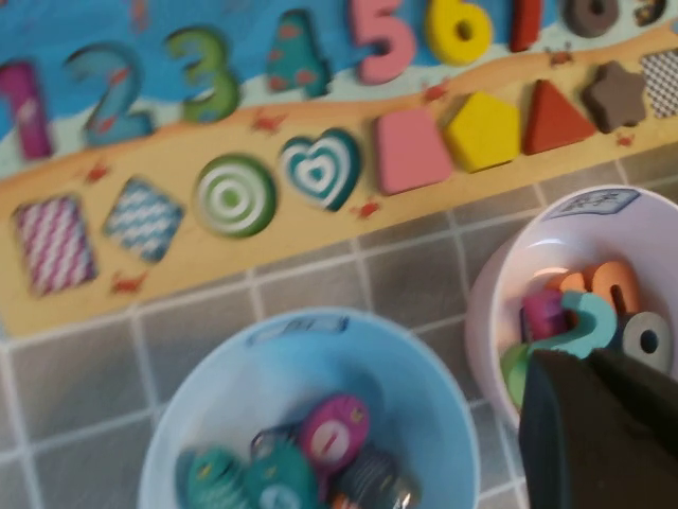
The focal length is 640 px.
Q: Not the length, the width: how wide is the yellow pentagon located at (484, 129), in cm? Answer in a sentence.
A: The yellow pentagon located at (484, 129) has a width of 3.3 centimetres.
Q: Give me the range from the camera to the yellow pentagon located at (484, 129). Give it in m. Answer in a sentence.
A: Seen from the camera, the yellow pentagon located at (484, 129) lies at a depth of 0.285 metres.
